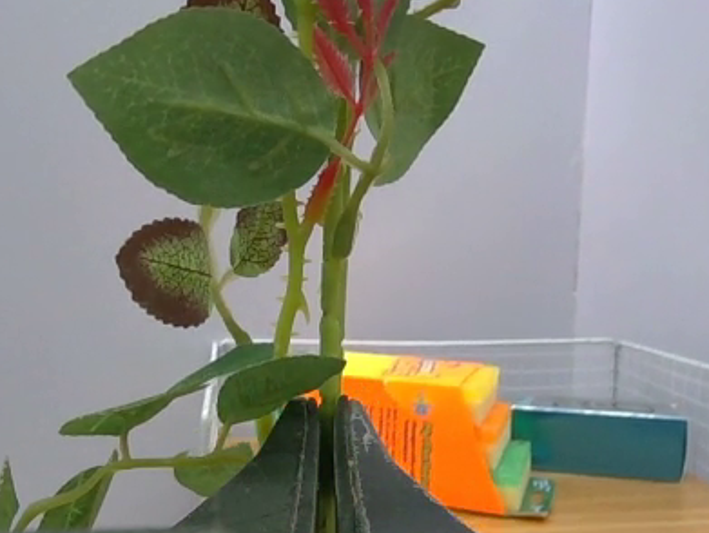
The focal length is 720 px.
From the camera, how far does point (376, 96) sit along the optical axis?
12.7 centimetres

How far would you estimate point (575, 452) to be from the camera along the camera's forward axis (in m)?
0.427

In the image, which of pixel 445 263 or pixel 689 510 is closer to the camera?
pixel 689 510

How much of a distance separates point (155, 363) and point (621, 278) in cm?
36.1

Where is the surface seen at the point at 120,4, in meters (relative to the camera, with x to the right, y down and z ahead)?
(-0.157, -0.175, 0.488)

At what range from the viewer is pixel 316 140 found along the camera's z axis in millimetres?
122

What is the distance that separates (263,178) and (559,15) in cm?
55.1

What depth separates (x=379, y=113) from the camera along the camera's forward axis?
128 millimetres

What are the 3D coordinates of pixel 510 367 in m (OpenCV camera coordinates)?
(0.123, 0.080, 0.563)

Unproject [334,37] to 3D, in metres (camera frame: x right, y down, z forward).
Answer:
(-0.004, -0.039, 0.124)

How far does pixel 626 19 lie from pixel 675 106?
98mm

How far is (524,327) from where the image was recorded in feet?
2.001

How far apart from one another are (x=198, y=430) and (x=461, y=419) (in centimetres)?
21.8

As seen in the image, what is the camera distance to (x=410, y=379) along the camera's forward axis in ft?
1.224

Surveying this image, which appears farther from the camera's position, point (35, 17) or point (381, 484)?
point (35, 17)

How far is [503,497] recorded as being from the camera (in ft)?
1.173

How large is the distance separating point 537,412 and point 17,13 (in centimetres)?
41.6

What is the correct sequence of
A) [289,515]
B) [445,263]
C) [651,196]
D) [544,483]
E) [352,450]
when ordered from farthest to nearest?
[445,263]
[651,196]
[544,483]
[352,450]
[289,515]

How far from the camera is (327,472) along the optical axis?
10.4 centimetres

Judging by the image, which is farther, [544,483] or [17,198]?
[17,198]

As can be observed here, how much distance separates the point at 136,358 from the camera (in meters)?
0.488

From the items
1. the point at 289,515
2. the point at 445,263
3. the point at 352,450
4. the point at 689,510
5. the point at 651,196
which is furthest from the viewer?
the point at 445,263
